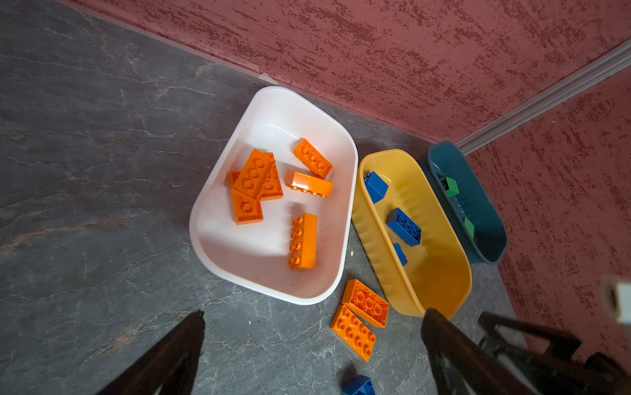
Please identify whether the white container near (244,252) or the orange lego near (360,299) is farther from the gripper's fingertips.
The orange lego
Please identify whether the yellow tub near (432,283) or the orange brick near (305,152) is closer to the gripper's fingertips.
The orange brick
